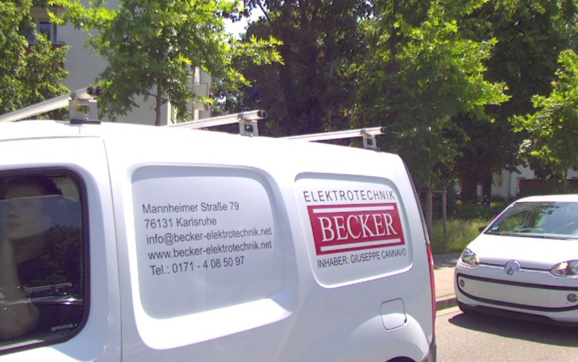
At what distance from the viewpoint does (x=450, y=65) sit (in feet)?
43.3

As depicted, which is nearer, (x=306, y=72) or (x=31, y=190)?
(x=31, y=190)

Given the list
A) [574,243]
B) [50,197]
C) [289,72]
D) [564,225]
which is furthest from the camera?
[289,72]

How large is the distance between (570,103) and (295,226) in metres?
18.3

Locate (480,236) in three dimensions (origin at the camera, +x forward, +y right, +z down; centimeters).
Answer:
(745, 236, 67)

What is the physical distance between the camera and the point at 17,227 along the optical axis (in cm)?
195

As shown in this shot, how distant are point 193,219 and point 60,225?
1.64 feet

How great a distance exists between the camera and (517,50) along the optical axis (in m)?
25.3

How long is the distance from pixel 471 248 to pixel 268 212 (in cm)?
518

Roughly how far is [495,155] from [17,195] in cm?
2676

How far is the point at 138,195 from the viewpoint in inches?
79.7

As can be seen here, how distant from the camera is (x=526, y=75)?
25801 millimetres

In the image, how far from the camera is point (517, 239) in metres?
7.04

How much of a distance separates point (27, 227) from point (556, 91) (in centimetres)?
2177

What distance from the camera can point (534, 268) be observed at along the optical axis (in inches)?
257

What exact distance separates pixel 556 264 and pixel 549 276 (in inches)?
5.8

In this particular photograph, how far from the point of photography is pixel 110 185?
196 centimetres

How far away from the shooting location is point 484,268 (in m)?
6.89

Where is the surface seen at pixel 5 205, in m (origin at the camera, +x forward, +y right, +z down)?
(1.72, -0.91, 0.07)

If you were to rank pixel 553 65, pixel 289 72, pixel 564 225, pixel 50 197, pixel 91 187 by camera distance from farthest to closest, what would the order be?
pixel 553 65
pixel 289 72
pixel 564 225
pixel 50 197
pixel 91 187

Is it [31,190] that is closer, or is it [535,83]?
[31,190]

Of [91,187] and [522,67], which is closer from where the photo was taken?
[91,187]

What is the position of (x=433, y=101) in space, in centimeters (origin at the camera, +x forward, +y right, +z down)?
(1368, 329, -176)
